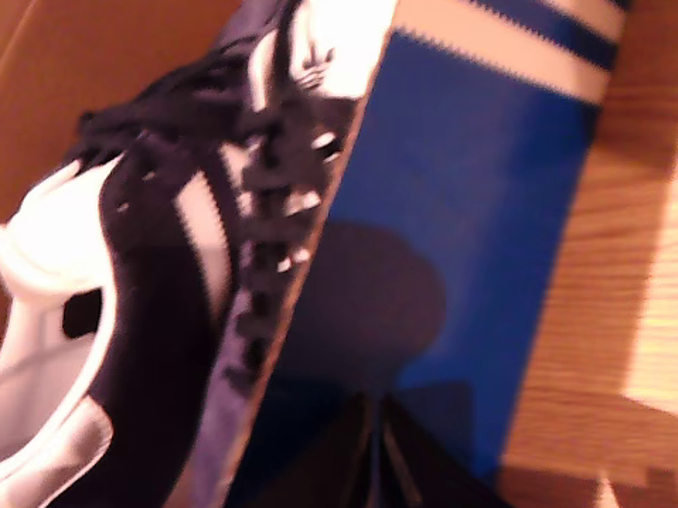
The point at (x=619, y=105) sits 22 centimetres from the camera.
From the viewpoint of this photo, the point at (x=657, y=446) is 17 centimetres away.
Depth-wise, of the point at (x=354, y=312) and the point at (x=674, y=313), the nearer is the point at (x=354, y=312).
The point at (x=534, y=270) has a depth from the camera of 20 centimetres.
